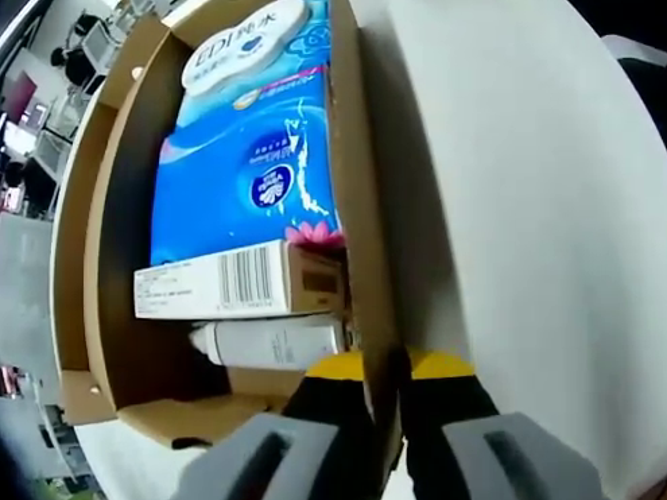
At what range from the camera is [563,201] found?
0.12 m

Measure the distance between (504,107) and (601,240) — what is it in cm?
10.6

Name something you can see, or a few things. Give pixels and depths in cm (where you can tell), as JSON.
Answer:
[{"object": "brown cardboard shoe box", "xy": [108, 235]}, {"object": "barcode", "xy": [227, 280], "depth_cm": 11.5}, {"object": "blue plastic-wrapped tissue pack", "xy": [249, 154], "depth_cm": 12.8}]

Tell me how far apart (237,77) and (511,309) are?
212 millimetres

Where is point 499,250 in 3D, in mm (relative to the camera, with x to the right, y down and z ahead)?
(89, 1, 135)

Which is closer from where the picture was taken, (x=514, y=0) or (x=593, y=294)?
(x=593, y=294)

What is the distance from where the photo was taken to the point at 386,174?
165 millimetres

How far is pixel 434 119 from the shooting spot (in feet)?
0.52

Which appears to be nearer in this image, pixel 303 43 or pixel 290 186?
pixel 290 186

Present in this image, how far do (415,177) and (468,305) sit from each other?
80 mm

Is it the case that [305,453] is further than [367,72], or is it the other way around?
[367,72]

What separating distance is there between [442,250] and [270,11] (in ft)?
0.67

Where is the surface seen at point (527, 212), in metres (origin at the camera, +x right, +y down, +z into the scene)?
(0.107, -0.019, 0.130)

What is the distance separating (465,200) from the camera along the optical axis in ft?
0.48

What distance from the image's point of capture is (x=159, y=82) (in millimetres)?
169

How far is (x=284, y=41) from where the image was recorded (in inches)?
5.62

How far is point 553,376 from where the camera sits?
0.11 m

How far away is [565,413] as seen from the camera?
4.05 inches
